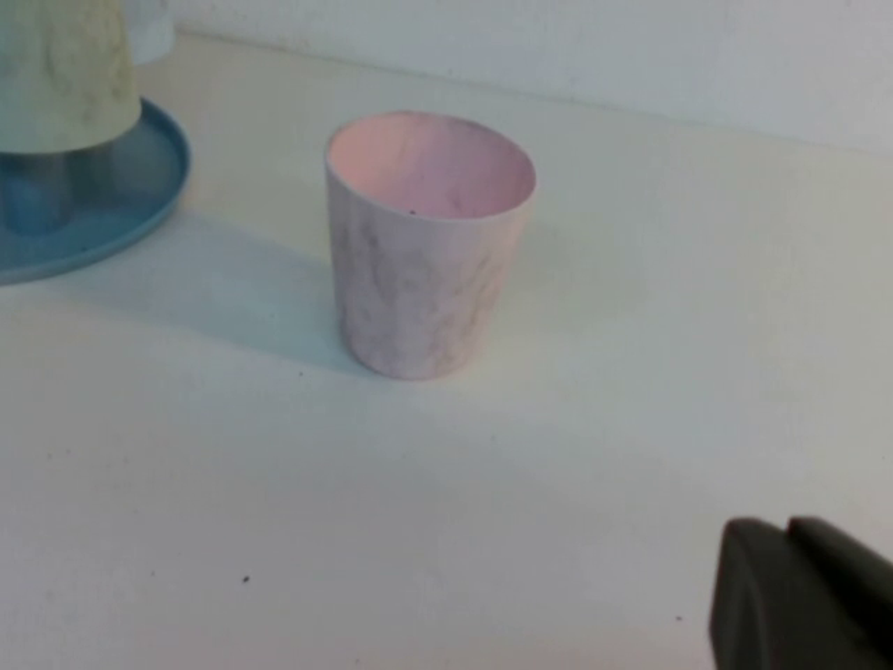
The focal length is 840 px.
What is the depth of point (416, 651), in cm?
25.7
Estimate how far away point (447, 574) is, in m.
0.28
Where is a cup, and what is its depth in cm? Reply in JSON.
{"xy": [429, 189], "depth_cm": 33.8}
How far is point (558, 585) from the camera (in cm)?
28.1
